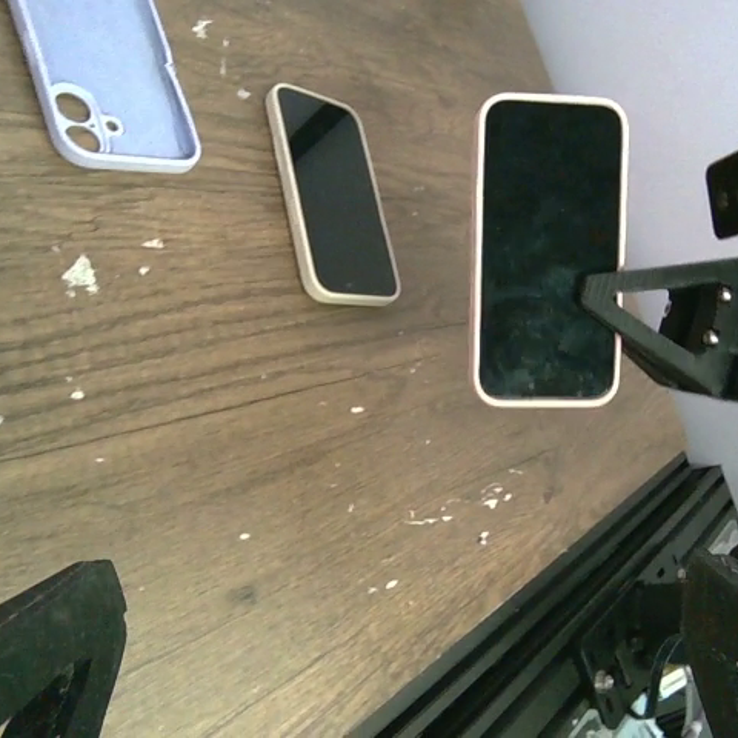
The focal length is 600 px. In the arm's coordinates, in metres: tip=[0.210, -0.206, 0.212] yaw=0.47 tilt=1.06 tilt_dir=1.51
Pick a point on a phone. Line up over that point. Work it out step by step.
Phone: at (346, 260)
Where the gripper would land: (55, 622)
Error right in the image ≈ 0.122 m
Error up in the image ≈ 0.217 m
Image right, in the arm's axes = (cos(yaw), sin(yaw)) = (cos(0.47), sin(0.47)) = (0.892, 0.453)
Image up, in the arm's axes = (-sin(yaw), cos(yaw)) = (-0.453, 0.892)
Move = error right · image right + error up · image up = 0.122 · (0.892, 0.453) + 0.217 · (-0.453, 0.892) = (0.011, 0.249) m
Target = tip + move = (0.210, -0.206) + (0.011, 0.249) = (0.221, 0.043) m
Length of the move = √(0.011² + 0.249²) = 0.249 m
Lined up already (within 0.02 m)? 0.249 ≥ 0.02, so no
